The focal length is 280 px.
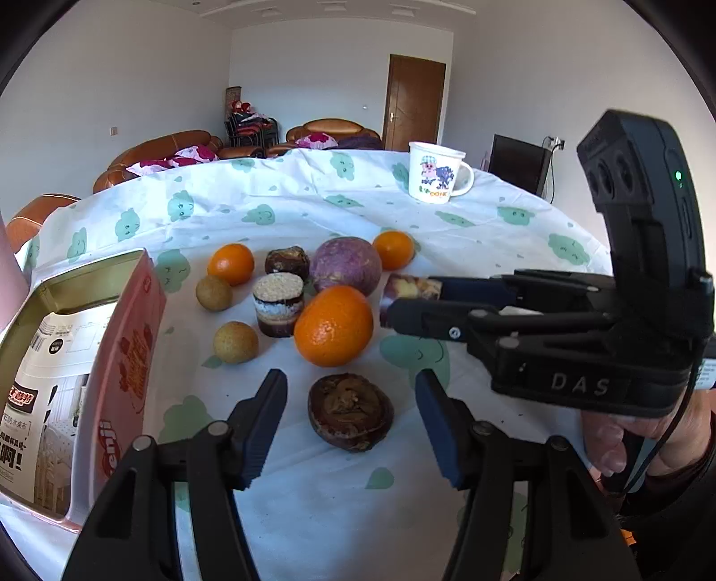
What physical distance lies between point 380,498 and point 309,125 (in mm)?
4224

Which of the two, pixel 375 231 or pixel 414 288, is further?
pixel 375 231

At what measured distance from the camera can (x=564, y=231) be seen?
31.0 centimetres

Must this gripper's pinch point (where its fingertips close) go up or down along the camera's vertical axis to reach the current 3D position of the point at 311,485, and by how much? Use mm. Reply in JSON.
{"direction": "down", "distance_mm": 46}

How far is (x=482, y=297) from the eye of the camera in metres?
0.145

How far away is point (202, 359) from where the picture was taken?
0.152 m

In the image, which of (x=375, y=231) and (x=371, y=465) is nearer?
(x=371, y=465)

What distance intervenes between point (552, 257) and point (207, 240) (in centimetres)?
44.6

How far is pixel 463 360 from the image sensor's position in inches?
6.51

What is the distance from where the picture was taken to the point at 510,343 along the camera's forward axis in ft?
0.245

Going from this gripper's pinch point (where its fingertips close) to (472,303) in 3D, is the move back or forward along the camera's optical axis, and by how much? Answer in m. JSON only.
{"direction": "back", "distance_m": 0.018}

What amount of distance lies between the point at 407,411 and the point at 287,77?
4743 millimetres

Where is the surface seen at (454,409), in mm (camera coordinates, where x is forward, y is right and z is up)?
(82, 35, -35)

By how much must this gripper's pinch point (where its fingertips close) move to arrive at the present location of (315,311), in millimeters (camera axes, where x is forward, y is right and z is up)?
(6, -17, 32)

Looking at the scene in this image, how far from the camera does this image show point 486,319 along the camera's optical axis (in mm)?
95

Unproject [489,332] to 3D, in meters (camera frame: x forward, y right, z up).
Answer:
(0.093, 0.052, -0.010)

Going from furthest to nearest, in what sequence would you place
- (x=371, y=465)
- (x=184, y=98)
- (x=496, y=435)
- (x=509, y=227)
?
(x=184, y=98)
(x=509, y=227)
(x=371, y=465)
(x=496, y=435)

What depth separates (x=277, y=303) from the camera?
15.7cm

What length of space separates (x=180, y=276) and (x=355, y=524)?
23.7cm

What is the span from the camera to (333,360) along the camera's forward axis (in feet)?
0.450

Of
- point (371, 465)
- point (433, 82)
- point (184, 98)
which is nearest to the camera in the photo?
point (371, 465)

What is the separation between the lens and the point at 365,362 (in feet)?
0.530

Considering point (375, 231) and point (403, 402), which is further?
point (375, 231)

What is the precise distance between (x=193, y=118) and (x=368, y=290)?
4.063 m

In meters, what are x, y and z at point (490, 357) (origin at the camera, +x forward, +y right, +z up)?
(0.082, 0.047, -0.017)

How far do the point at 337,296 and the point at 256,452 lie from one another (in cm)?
8.6

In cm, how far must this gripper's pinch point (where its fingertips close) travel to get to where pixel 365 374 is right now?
2.6
